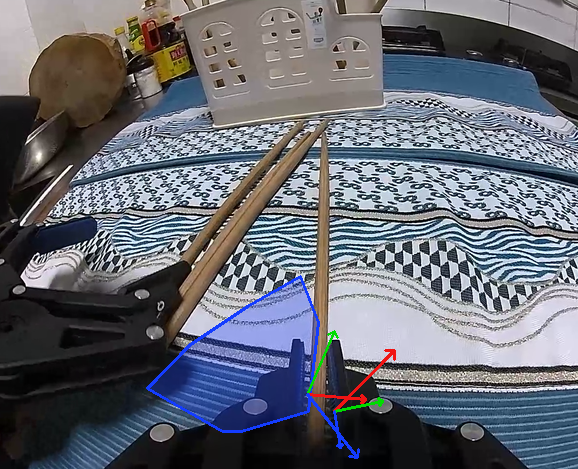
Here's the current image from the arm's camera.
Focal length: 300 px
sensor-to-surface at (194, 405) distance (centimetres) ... 11.6
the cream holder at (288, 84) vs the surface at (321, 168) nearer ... surface at (321, 168)
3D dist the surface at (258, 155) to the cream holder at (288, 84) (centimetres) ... 9.0
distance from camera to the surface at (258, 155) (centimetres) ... 25.5
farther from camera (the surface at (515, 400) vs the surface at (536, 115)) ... surface at (536, 115)
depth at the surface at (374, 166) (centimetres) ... 21.8
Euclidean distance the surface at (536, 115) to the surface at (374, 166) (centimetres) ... 27.2
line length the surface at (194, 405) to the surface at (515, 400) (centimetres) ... 14.5
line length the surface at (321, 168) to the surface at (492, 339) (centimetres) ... 16.4
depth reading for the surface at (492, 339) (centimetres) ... 10.9
